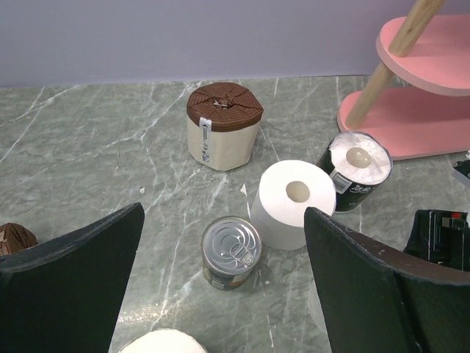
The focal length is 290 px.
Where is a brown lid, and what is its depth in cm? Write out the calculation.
Location: (232, 108)
Opposite edges: (186, 107), (261, 107)
Span in pixels = 261 - 186 = 75 px
Actual span ~ 12.1 cm
Distance from the camera = focal length * actual span / span in pixels = 290 * 12.1 / 75 = 46.8 cm
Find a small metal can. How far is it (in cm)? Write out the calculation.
Location: (232, 243)
Opposite edges: (202, 252), (260, 252)
Span in pixels = 260 - 202 = 58 px
Actual span ~ 7.0 cm
Distance from the camera = focal length * actual span / span in pixels = 290 * 7.0 / 58 = 35.0 cm
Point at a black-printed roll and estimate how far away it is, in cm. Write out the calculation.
Location: (358, 165)
Opposite edges: (329, 145), (371, 191)
Span in pixels = sqrt((371 - 329)**2 + (191 - 145)**2) = 62 px
Actual span ~ 9.3 cm
Distance from the camera = focal length * actual span / span in pixels = 290 * 9.3 / 62 = 43.5 cm
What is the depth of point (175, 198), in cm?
49.5
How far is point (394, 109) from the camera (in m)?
0.613
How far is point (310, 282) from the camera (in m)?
0.441
